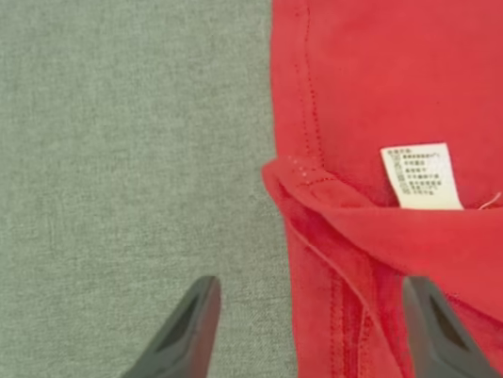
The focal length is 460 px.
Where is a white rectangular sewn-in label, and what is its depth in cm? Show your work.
Pixel: (415, 165)
Edge pixels: (392, 186), (451, 171)
Apparent size = √((451 - 392)² + (186 - 171)²) = 61 px
Physical size ≈ 2.2 cm
Distance = focal length · physical size / apparent size = 460 · 2.2 / 61 = 16.6 cm
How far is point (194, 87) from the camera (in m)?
0.177
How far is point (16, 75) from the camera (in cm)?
18.4
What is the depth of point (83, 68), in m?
0.182
